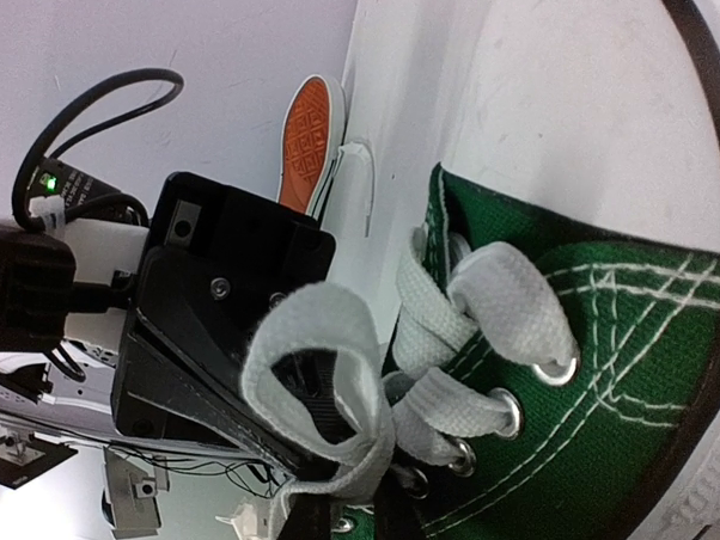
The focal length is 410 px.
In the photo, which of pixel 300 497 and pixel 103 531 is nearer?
pixel 300 497

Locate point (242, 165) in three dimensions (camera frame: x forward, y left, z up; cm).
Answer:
(58.6, 17.5, 15.6)

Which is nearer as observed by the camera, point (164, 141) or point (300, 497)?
point (300, 497)

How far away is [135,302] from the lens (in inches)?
4.81

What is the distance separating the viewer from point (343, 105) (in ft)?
1.48

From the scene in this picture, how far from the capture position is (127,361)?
117 mm

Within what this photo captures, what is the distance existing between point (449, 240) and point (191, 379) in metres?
0.07

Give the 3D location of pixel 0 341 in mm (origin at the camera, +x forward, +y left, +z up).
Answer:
(89, 106, -21)

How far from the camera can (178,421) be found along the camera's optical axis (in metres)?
0.13

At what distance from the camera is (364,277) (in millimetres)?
314

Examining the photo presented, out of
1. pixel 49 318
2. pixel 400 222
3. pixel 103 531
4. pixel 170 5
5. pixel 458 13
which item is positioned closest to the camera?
pixel 49 318

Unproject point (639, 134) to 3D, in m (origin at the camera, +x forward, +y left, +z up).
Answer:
(0.041, -0.034, 0.017)

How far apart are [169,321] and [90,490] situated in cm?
161.1

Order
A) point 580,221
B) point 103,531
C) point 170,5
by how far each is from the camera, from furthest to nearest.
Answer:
point 103,531 → point 170,5 → point 580,221

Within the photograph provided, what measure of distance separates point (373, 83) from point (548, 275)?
1.133 ft

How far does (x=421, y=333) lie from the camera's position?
77 millimetres

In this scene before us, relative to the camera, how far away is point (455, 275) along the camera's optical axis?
0.226 feet

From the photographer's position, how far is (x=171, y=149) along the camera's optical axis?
55.8 centimetres

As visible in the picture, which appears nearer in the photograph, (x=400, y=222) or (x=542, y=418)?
(x=542, y=418)

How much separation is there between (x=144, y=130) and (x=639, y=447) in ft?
2.15

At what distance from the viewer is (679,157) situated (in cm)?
3.7

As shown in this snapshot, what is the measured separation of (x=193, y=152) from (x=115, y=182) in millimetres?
137

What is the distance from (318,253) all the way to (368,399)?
0.09 m
